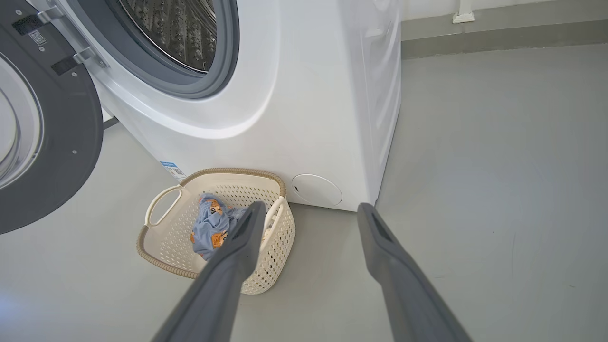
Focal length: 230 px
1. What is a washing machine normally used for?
It is normally used for washing clothes and other laundry.
2. Would you say the point at (186, 111) or the washing machine near (308, 119) is farther from the camera? Reply in plain English.
The point at (186, 111) is farther.
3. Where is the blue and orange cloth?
It is in the cream-coloured basket on the floor.
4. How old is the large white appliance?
I can't tell its age from the photo.
